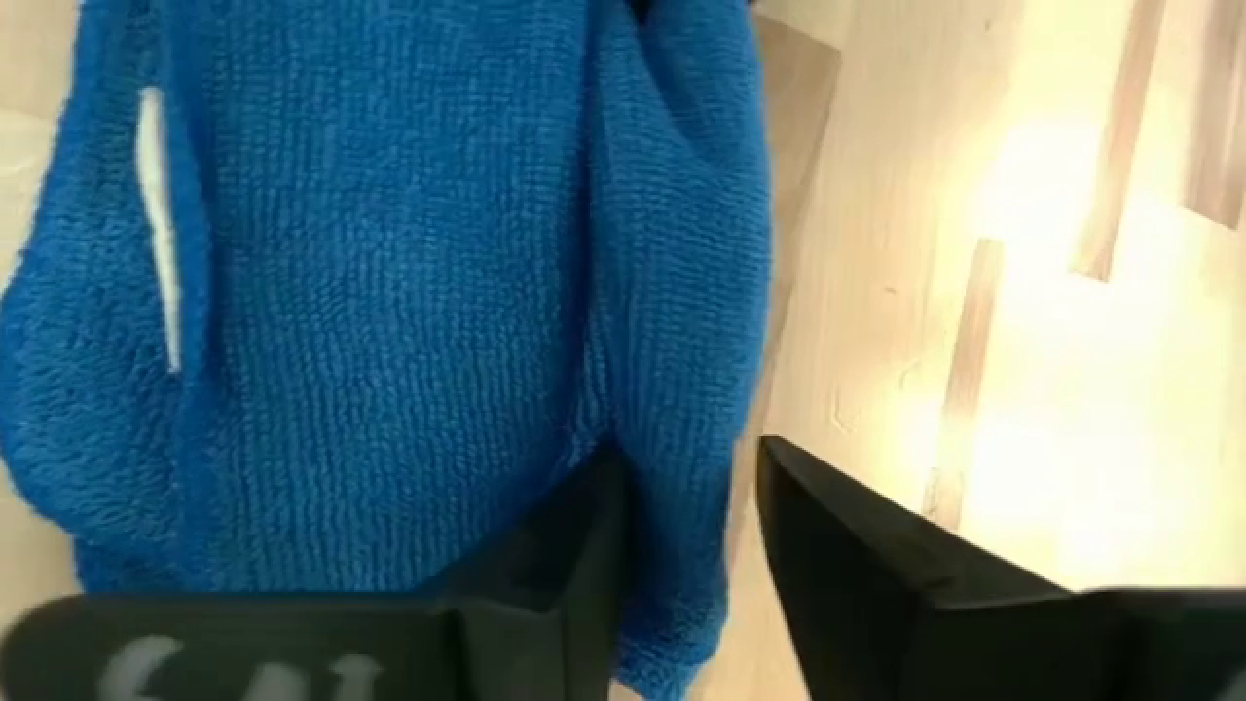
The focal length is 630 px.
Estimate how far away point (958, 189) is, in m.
0.138
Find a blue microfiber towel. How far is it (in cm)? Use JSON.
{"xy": [470, 201], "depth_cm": 9.8}
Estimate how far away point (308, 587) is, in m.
0.093
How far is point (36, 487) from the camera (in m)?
0.082
